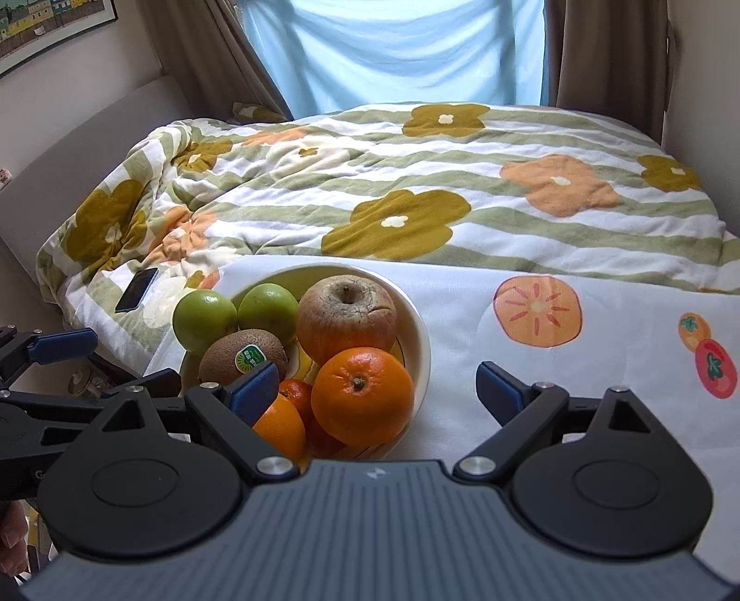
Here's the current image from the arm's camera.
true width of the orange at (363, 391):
5.7 cm
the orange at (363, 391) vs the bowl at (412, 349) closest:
the orange
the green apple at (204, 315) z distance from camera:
23.6 cm
